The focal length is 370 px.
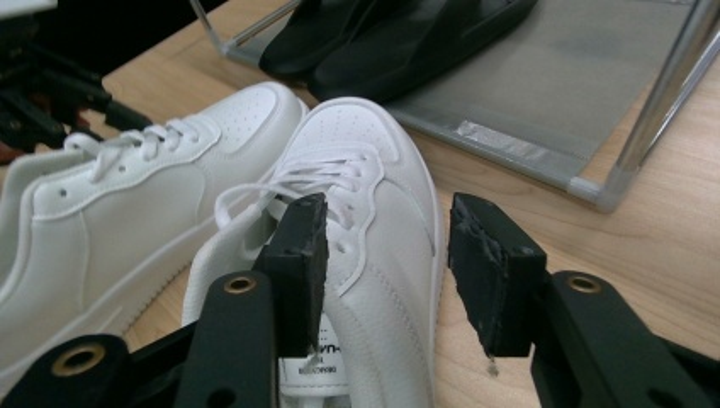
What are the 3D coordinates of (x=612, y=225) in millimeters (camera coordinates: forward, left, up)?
(212, -146, -13)

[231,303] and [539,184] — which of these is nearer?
[231,303]

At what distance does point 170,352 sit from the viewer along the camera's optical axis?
0.06 meters

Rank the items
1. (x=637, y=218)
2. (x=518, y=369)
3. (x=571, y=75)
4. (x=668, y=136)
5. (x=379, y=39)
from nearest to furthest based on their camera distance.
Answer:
(x=518, y=369) < (x=637, y=218) < (x=668, y=136) < (x=571, y=75) < (x=379, y=39)

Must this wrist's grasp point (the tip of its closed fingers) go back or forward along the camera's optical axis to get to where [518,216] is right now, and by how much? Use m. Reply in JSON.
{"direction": "forward", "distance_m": 0.118}

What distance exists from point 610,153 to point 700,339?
0.12m

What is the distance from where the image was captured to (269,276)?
0.237 feet

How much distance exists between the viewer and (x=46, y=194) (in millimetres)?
192

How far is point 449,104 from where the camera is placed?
0.999 feet

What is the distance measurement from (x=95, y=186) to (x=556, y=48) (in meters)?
0.36

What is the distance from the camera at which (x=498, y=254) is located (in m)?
0.07

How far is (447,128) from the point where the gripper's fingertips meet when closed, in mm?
195

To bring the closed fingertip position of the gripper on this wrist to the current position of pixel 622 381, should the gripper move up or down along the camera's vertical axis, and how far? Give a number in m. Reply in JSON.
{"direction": "down", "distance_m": 0.017}

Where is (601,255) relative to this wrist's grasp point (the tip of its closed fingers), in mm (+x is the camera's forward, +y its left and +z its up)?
(90, -125, -22)

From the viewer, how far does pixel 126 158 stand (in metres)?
0.22

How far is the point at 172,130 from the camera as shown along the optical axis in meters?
0.25

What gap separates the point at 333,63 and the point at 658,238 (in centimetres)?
26.8

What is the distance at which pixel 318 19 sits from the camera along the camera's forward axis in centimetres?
39.3

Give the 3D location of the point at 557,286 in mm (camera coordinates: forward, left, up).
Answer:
(69, -37, -15)

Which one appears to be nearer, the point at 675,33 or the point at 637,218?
the point at 637,218

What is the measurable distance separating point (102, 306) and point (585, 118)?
1.129ft

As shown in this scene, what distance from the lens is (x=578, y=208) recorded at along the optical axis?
22.4 cm

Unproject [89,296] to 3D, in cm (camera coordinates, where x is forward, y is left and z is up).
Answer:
(21.7, 16.0, -5.5)

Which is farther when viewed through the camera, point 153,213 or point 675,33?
point 675,33

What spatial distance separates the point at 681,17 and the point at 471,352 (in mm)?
335

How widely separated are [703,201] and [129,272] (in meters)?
0.34

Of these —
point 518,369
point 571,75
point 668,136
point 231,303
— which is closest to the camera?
point 231,303
